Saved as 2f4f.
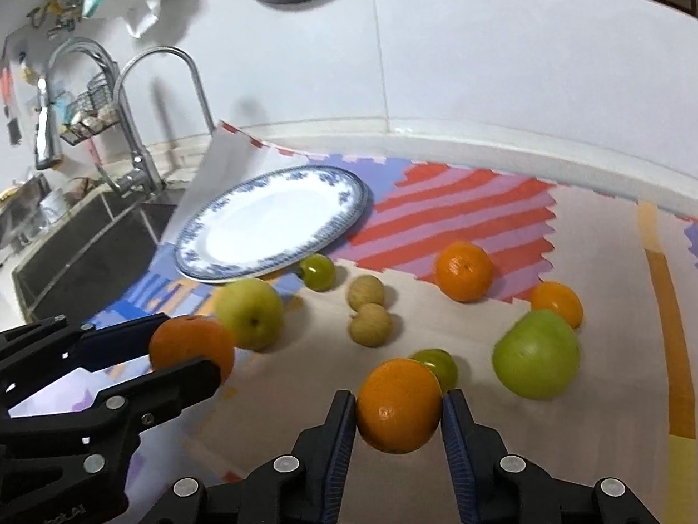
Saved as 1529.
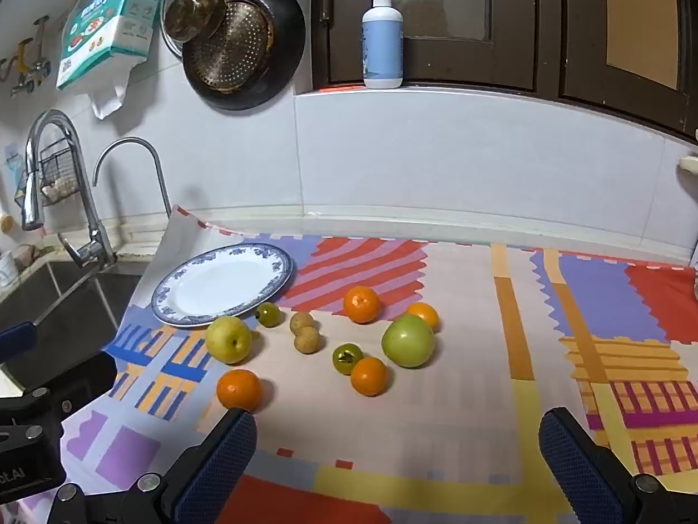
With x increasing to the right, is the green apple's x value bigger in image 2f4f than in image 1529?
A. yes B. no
A.
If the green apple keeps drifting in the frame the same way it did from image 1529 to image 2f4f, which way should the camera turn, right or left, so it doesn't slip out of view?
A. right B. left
A.
